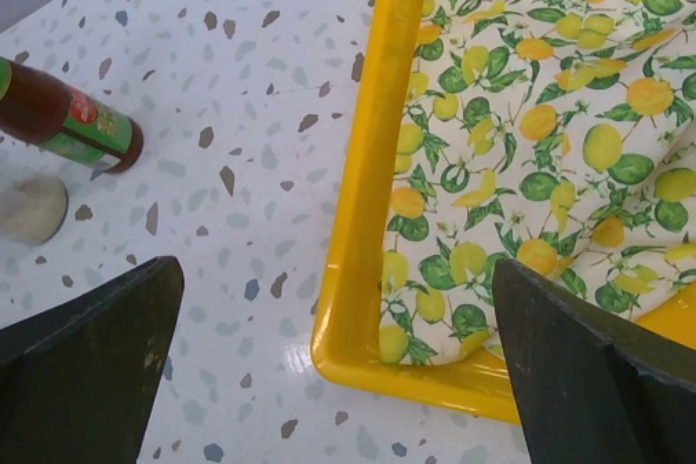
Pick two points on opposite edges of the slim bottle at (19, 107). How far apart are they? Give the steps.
True span ≈ 4.8 cm
Opposite edges: (9, 134), (35, 70)
Span in pixels = √((35 - 9)² + (134 - 70)²) = 69 px
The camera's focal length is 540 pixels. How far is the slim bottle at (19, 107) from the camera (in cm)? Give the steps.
Depth = focal length × true span / span in pixels = 540 × 4.8 / 69 = 37.6 cm
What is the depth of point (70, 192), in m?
0.474
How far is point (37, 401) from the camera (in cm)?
8.1
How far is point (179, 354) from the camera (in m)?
0.400
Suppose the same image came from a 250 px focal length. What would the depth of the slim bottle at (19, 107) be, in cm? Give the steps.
Depth = focal length × true span / span in pixels = 250 × 4.8 / 69 = 17.4 cm
